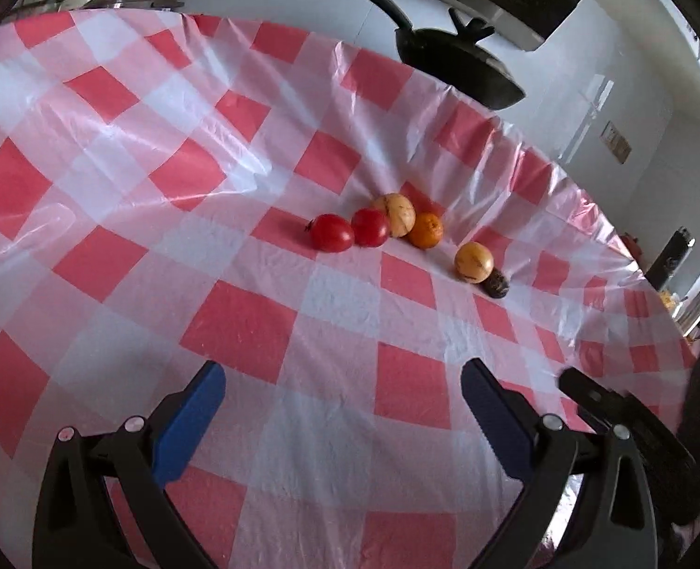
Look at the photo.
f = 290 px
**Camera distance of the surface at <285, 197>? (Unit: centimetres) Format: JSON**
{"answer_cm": 27.7}

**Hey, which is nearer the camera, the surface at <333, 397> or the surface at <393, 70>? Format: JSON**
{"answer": "surface at <333, 397>"}

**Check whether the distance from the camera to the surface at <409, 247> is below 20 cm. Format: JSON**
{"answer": false}

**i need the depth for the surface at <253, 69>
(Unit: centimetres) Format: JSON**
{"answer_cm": 23.2}

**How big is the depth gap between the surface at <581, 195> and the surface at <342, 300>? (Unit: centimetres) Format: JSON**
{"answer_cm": 5.8}

